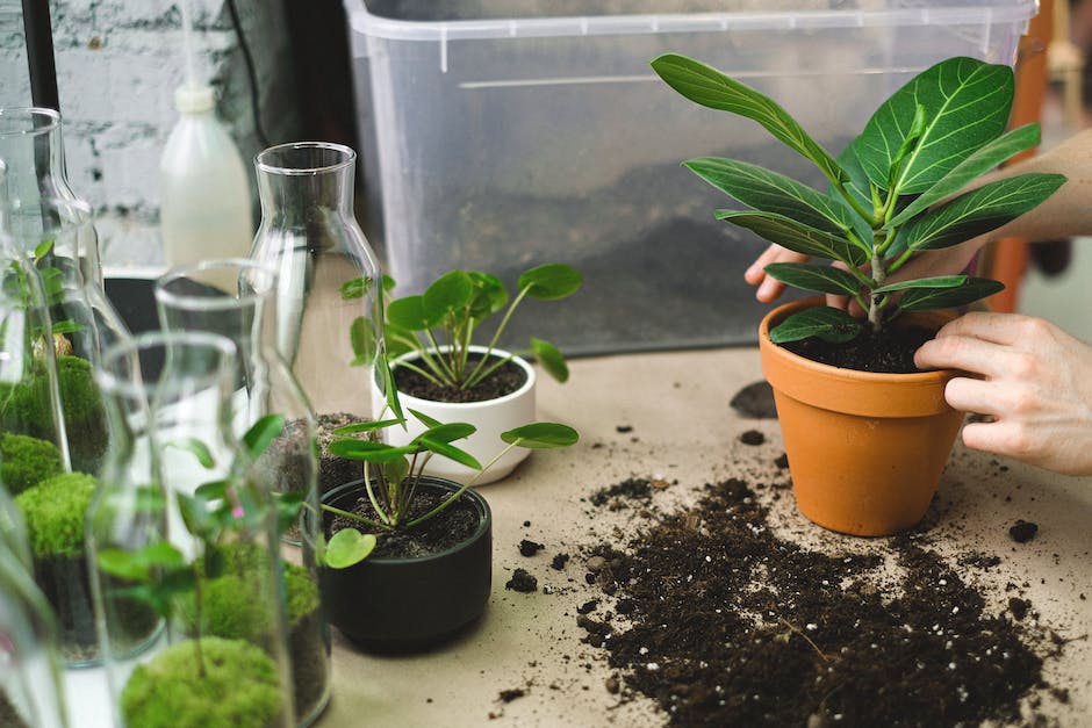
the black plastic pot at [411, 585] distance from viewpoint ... 100.9 cm
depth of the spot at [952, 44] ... 136.1 cm
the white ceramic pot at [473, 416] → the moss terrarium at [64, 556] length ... 34.3 cm
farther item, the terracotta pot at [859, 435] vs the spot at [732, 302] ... The spot at [732, 302]
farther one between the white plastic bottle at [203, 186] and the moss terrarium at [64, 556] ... The white plastic bottle
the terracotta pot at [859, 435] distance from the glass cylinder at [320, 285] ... 38.5 cm
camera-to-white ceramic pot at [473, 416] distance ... 121.0 cm
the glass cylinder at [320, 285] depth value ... 114.0 cm
